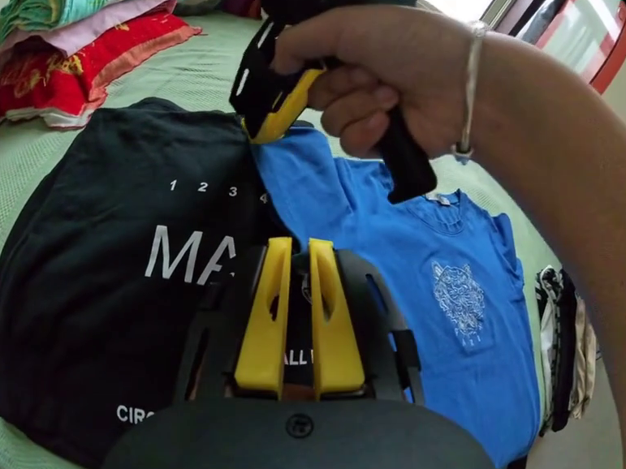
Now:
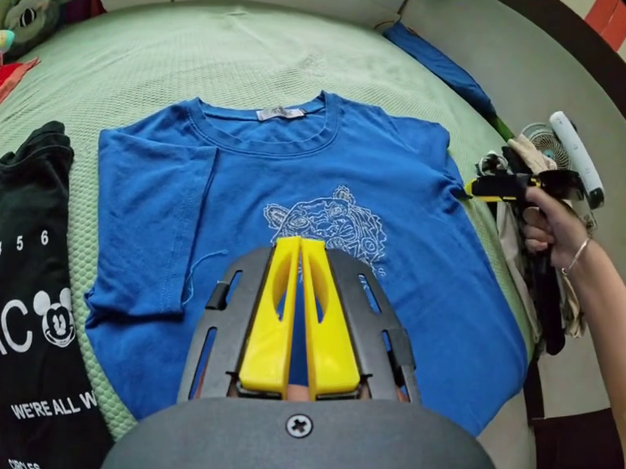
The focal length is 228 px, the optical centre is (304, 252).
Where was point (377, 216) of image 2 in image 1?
[481, 290]
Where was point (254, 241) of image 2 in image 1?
[427, 281]
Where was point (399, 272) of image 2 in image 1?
[487, 329]
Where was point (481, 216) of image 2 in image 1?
[532, 311]
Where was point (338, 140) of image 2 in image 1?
[465, 230]
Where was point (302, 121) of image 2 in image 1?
[448, 208]
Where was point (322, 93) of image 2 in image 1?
[458, 191]
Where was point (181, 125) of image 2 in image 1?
[383, 179]
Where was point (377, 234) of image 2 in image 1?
[480, 302]
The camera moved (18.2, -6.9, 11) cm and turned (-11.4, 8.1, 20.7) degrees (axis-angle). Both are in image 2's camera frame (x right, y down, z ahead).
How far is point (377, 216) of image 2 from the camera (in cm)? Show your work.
Match in image 1: (481, 290)
Lens distortion: too large to triangulate
Depth by eye ≈ 28.3 cm
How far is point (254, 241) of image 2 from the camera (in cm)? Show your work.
Match in image 1: (427, 281)
Lens distortion: too large to triangulate
Depth by eye ≈ 22.4 cm
